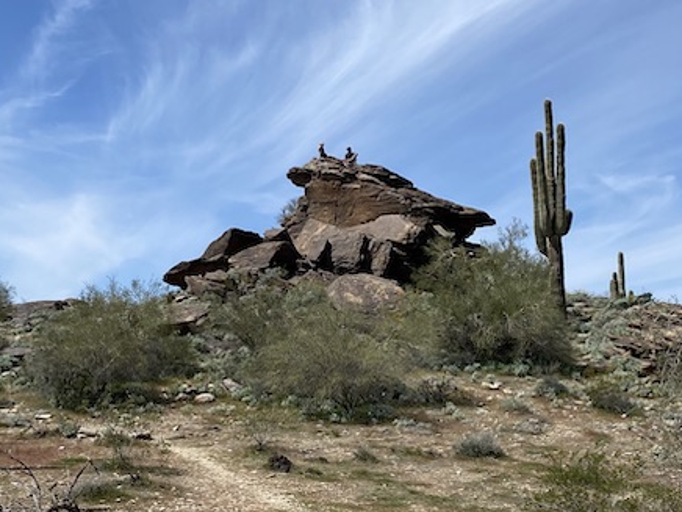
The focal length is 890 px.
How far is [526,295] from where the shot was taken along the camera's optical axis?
2758 centimetres

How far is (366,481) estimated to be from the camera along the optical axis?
14.9 meters

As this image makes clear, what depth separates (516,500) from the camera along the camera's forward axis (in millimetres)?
13602

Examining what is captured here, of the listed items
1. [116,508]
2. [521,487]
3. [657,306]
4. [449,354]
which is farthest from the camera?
[657,306]

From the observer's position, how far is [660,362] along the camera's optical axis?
1313 cm

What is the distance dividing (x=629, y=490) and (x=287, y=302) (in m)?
17.5

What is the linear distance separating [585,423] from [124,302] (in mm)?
14668

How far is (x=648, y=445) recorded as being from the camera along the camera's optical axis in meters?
18.2

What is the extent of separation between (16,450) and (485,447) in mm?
9210

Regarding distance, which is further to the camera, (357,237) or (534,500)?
(357,237)

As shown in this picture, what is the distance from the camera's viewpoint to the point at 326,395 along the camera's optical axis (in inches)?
865

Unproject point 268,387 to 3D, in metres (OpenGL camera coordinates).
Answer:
(-1.96, -3.57, -23.70)

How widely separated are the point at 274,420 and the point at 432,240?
17.7 m

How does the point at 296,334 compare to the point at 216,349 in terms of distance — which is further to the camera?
the point at 216,349

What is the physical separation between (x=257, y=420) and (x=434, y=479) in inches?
272

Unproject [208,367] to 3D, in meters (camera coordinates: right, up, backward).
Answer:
(-4.19, -3.56, -27.87)

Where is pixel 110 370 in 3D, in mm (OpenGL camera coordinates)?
(-6473, -3236, -24604)

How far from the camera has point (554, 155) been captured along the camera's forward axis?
29044 mm

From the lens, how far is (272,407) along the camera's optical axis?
22.6m

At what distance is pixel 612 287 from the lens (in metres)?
41.3

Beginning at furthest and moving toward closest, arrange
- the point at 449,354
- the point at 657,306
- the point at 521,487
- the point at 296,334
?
the point at 657,306, the point at 449,354, the point at 296,334, the point at 521,487

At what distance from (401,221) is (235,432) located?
20.2m

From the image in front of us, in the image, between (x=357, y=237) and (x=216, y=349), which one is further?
(x=357, y=237)
